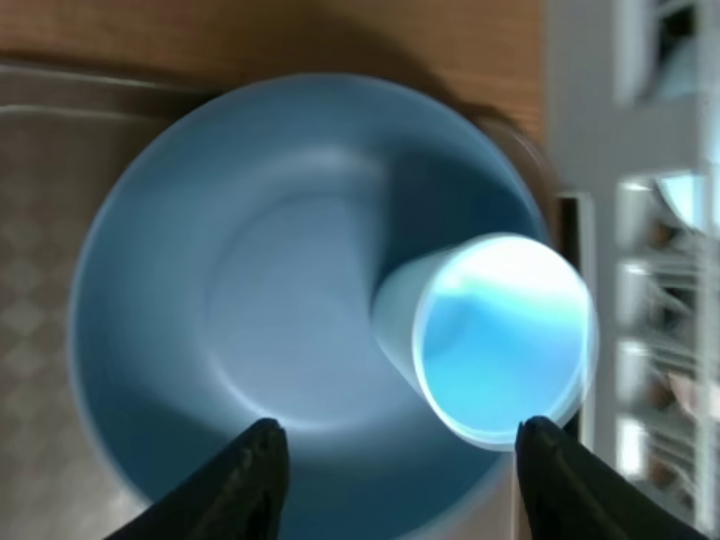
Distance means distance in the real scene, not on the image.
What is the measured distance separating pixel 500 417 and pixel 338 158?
0.139 m

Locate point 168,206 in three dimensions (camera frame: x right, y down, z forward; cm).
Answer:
(-7.6, -2.5, 20.0)

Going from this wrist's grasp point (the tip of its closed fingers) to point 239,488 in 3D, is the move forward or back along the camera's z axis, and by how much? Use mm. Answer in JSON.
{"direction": "back", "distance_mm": 20}

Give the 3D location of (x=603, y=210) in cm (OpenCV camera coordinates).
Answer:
(12.7, -3.1, 24.3)

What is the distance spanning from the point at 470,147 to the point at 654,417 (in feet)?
0.528

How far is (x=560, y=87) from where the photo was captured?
0.269 metres

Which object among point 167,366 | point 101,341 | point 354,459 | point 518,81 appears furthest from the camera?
point 518,81

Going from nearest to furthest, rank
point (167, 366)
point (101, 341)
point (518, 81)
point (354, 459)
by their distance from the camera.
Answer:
point (101, 341) < point (167, 366) < point (354, 459) < point (518, 81)

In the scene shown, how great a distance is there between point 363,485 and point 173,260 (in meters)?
0.137

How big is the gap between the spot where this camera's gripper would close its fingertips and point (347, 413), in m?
0.162

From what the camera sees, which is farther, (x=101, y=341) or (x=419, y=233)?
(x=419, y=233)

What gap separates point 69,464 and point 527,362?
201 millimetres

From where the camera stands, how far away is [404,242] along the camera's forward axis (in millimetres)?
253

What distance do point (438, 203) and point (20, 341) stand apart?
0.195m

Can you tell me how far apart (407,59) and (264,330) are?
0.521 feet

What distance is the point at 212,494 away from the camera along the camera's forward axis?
0.067m

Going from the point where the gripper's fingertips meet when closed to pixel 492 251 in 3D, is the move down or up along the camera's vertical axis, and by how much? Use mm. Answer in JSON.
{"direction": "up", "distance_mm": 41}

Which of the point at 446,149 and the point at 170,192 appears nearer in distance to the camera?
the point at 170,192

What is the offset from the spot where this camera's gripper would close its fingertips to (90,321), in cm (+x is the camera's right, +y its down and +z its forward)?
(-10.2, -1.6, 8.5)

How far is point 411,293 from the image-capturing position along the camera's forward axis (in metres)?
0.186

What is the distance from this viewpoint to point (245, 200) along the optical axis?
22.8 cm

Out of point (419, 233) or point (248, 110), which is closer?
point (248, 110)

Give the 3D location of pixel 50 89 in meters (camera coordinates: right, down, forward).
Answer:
(-0.127, -0.074, 0.209)

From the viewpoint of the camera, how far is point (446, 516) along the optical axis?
0.216 meters

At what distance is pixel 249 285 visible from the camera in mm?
235

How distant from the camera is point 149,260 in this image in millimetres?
204

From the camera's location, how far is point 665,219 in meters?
0.231
